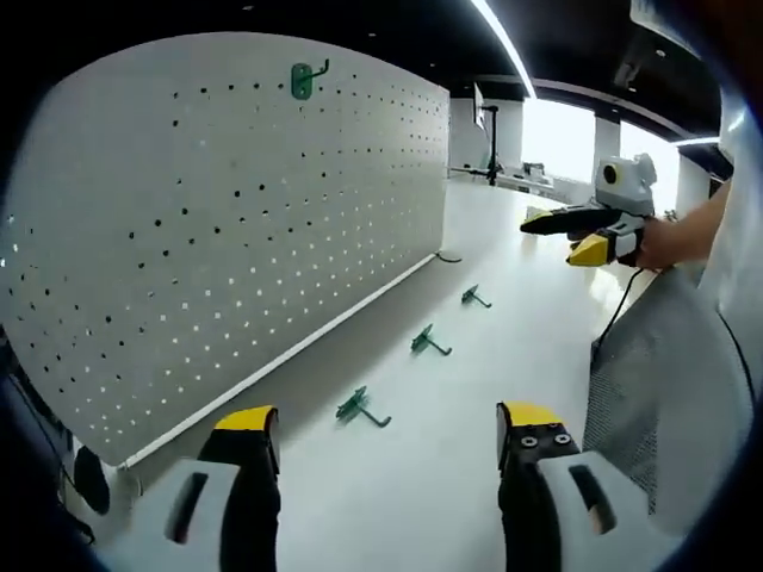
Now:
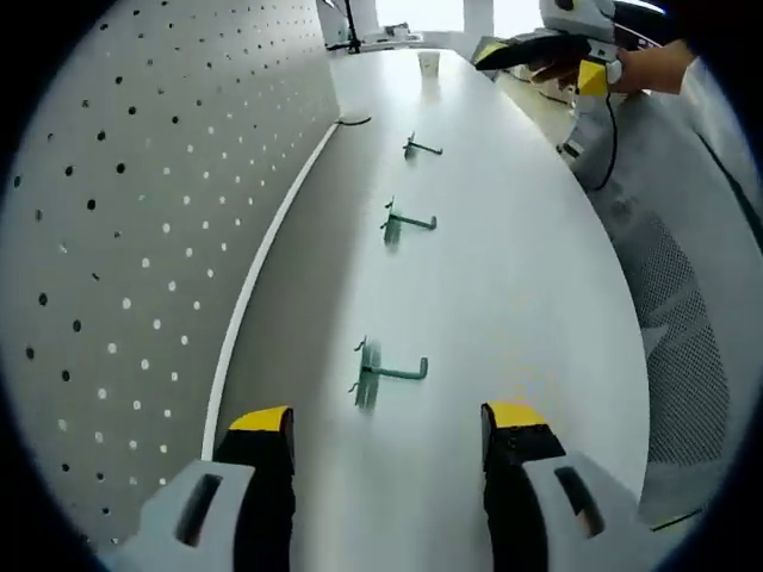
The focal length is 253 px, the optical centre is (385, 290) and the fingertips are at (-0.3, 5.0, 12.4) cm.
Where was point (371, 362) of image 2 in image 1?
[361, 403]
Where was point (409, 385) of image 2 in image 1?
[373, 426]
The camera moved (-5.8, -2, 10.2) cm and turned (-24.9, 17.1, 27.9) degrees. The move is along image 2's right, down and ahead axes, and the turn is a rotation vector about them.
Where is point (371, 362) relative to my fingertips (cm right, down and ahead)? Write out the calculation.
Match in image 1: (361, 403)
Lens distortion: too large to triangulate
Depth: about 15.9 cm
Right of the camera = (x - centre x) * depth / focal length = (371 - 385) * 15.9 / 253 = -0.9 cm
Down from the camera = (y - centre y) * depth / focal length = (362 - 290) * 15.9 / 253 = 4.5 cm
Offset = (right, down, depth) - fingertips = (-0.9, 4.5, 15.9) - (-0.3, 5.0, 12.4) = (-0.6, -0.5, 3.5) cm
Is that point where the fingertips would close? no
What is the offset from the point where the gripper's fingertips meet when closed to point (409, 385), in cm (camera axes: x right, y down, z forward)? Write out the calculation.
Match in image 1: (373, 426)
Lens distortion: too large to triangulate
Depth: about 14.9 cm
Right of the camera: about 1.5 cm
Down from the camera: about 5.9 cm
Offset = (right, down, depth) - fingertips = (1.5, 5.9, 14.9) - (-0.3, 5.0, 12.4) = (1.8, 0.9, 2.5) cm
Is that point where the fingertips would close? no
